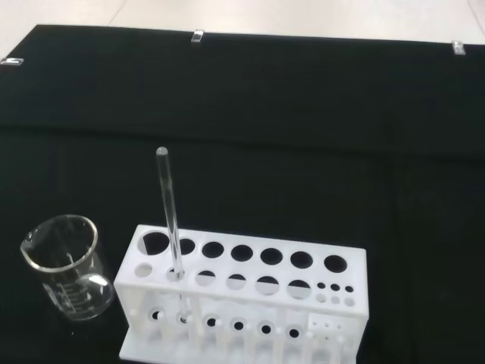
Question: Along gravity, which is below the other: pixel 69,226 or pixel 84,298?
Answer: pixel 84,298

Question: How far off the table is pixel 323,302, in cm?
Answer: 8.8 cm

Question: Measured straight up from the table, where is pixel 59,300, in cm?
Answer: 4.1 cm

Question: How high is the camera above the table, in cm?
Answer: 44.7 cm

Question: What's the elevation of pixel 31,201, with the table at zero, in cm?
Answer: 0.0 cm

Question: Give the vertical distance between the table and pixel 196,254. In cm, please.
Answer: 8.9 cm

